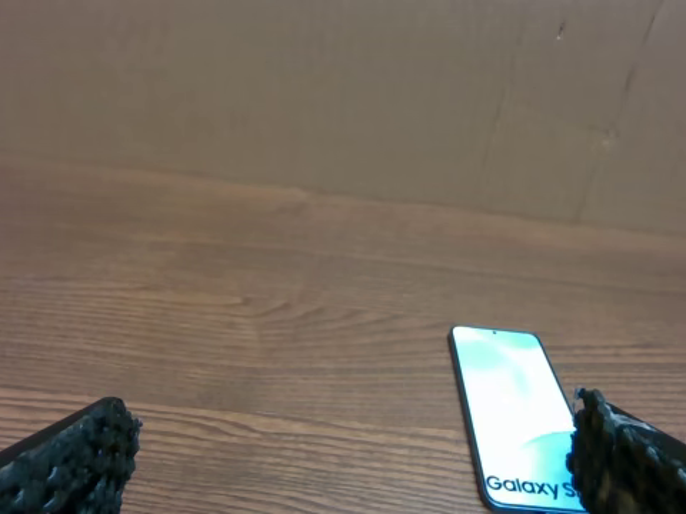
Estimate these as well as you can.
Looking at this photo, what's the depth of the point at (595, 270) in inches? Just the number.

20.3

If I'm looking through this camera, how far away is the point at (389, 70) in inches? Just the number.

21.7

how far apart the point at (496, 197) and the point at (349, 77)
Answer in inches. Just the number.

9.8

